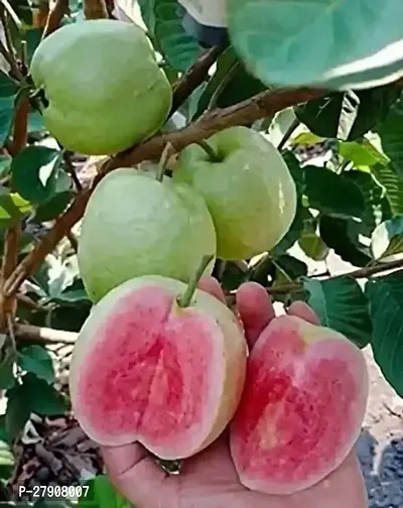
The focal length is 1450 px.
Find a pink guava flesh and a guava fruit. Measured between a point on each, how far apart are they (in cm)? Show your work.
Pink guava flesh: at (297, 407), depth ≈ 70.6 cm
Guava fruit: at (158, 369), depth ≈ 69.0 cm
Offset across the image ≈ 7.0 cm
Depth offset = 70.6 − 69.0 = 1.6 cm
Distance = √(offset across the image² + depth offset²) = √(7.0² + 1.6²) = 7.2 cm
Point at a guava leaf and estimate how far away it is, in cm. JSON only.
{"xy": [347, 112], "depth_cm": 87.2}
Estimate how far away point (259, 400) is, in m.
0.693
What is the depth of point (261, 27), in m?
0.476
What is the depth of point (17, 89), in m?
0.823
